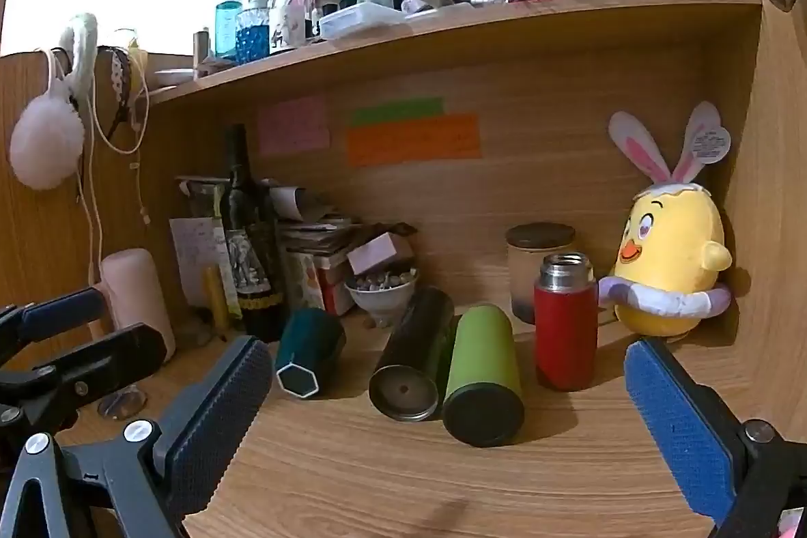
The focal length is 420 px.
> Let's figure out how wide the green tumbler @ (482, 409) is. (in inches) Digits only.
2.3
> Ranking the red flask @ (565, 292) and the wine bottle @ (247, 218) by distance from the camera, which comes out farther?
wine bottle
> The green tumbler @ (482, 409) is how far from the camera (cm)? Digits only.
31.2
